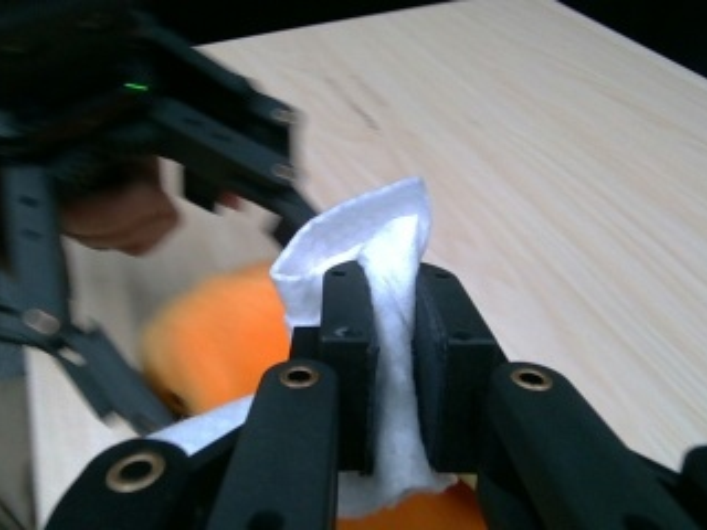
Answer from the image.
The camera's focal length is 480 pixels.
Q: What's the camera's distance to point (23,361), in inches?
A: That's 37.3 in.
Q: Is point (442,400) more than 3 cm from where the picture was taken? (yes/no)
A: yes
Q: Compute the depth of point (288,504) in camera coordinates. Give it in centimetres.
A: It's roughly 4.6 cm from the lens.
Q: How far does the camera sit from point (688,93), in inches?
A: It's about 17.6 in away.
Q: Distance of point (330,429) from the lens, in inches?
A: About 2.3 in.
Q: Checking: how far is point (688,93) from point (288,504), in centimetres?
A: Just about 54.0 cm.
